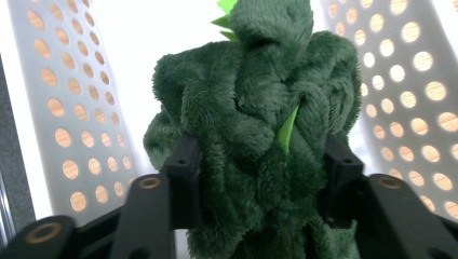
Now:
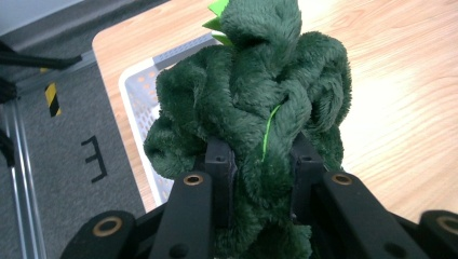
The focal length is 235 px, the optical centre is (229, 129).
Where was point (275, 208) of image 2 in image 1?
moved
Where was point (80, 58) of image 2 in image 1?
out of view
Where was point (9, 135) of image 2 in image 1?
out of view
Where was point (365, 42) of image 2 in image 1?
out of view
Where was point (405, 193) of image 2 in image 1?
out of view
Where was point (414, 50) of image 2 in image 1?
out of view
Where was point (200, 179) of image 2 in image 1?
on the gripper
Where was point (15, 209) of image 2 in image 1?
out of view
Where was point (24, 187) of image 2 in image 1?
out of view
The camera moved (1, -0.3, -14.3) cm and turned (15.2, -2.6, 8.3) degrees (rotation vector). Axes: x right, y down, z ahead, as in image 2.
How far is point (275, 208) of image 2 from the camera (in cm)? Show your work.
Match in image 1: it moved, so can't triangulate
Depth by eye ≈ 7.8 cm
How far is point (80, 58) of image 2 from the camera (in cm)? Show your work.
Match in image 1: out of view, so can't triangulate
Depth by eye ≈ 114.5 cm
